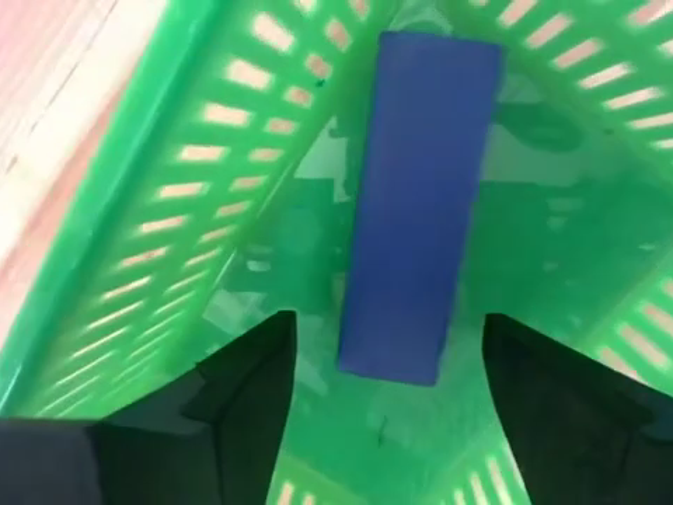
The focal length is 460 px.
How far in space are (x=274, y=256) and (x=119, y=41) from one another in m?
0.067

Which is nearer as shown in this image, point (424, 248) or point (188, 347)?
point (424, 248)

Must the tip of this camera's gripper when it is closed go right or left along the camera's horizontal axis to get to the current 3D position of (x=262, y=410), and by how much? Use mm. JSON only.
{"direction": "left", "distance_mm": 26}

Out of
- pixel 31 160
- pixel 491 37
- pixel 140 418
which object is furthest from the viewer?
pixel 31 160

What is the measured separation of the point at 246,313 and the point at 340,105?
63 millimetres

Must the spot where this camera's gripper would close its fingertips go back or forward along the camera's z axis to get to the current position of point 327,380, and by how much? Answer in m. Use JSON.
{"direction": "forward", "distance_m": 0.025}

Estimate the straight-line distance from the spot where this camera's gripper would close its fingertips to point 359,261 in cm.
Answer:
2.0

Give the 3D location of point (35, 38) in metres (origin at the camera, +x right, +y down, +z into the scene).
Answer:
(-0.077, -0.055, 0.117)

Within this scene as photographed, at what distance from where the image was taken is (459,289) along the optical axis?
0.403 ft

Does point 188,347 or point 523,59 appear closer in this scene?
point 523,59

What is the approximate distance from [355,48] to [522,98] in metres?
0.042

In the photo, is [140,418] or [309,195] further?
[309,195]

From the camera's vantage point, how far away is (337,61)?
104 millimetres

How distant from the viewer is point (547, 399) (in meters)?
0.075

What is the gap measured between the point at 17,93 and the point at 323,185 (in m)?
0.085

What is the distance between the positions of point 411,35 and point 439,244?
4.7 centimetres

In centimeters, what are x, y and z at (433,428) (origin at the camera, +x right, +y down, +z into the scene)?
(2.9, 5.3, 13.5)

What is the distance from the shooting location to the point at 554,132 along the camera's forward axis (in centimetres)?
10.9

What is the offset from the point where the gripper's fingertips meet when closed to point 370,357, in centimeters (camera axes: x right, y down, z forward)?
(-0.4, 0.7, 0.9)

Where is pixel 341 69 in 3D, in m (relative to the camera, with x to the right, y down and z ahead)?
(0.001, -0.043, 0.108)

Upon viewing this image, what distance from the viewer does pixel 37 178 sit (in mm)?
127

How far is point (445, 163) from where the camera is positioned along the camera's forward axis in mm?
103

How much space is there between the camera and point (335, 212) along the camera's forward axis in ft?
0.395

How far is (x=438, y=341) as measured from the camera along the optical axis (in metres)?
0.114

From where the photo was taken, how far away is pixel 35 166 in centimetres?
12.6

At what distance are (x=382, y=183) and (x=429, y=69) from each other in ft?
0.087

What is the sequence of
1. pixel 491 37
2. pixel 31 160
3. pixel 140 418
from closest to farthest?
pixel 140 418 < pixel 491 37 < pixel 31 160
